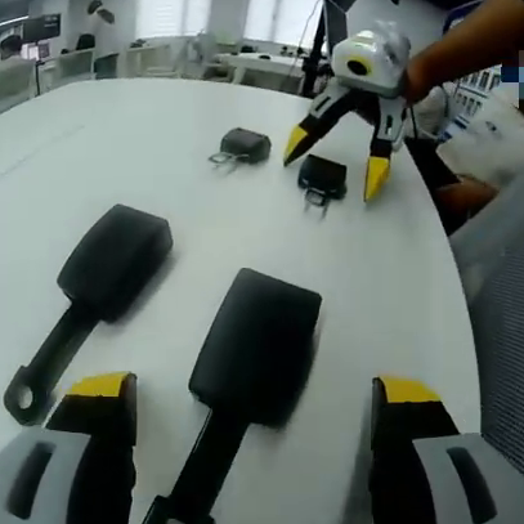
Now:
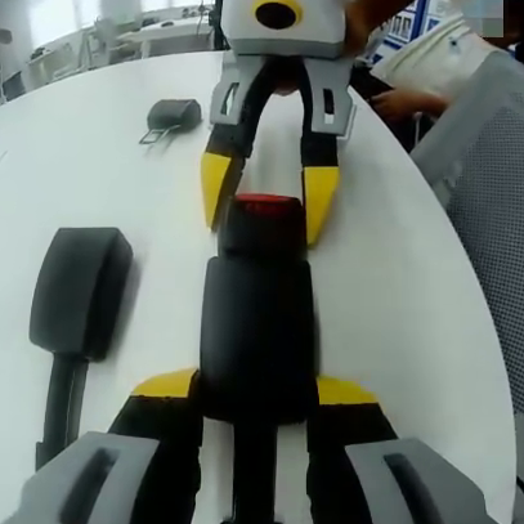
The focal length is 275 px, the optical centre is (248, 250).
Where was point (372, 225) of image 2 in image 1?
[393, 289]
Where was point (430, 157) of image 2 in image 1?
[470, 242]
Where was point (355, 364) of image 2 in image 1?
[335, 404]
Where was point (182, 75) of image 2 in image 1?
[264, 110]
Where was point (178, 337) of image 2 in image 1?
[186, 327]
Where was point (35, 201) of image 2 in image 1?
[101, 176]
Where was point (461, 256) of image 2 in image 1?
[470, 340]
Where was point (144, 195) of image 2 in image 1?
[199, 203]
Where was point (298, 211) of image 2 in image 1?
moved
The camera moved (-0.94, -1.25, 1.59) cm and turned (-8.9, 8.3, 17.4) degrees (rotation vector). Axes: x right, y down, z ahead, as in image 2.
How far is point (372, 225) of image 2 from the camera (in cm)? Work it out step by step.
In image 1: (393, 289)
Lens distortion: too large to triangulate
Depth by eye ≈ 19.1 cm
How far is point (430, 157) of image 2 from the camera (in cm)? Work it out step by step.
In image 1: (470, 242)
Lens distortion: too large to triangulate
Depth by eye ≈ 25.0 cm
